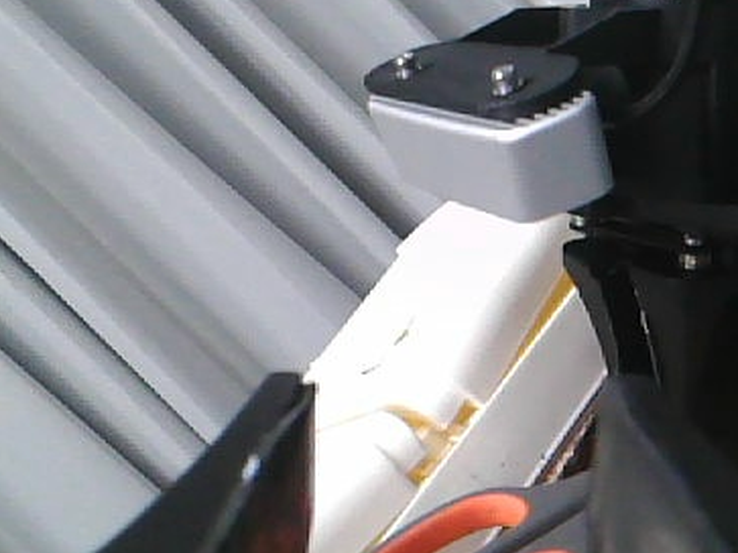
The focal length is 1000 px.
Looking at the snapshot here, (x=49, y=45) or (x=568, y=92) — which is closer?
(x=568, y=92)

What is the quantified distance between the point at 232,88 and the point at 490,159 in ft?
2.387

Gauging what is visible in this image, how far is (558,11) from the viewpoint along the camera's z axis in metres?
0.269

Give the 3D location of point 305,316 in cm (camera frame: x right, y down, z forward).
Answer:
(-5.2, 3.2, 85.6)

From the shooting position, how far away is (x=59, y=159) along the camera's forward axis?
0.862 meters

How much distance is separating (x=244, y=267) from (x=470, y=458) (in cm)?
55.3

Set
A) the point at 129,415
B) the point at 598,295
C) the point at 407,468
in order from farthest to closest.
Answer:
the point at 129,415, the point at 407,468, the point at 598,295

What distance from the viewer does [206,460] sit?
0.091 meters

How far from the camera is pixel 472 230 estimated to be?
0.435m

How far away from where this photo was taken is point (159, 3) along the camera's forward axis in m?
0.945

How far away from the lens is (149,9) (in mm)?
895

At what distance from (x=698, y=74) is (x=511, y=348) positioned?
135 mm

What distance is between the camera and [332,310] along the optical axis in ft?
2.842

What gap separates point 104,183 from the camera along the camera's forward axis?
86.1 centimetres

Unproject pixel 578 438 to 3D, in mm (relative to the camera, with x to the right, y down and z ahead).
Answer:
(69, 53, 332)

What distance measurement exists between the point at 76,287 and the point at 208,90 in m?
0.211

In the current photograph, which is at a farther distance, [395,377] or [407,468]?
[395,377]

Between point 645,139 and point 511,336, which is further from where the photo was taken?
point 511,336

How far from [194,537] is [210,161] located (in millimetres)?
847

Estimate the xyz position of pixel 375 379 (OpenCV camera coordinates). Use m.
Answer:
(0.003, 0.038, 0.382)

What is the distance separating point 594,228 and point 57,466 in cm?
59.6

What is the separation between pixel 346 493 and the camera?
31.5 centimetres

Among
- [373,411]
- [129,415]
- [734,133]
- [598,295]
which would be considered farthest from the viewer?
[129,415]
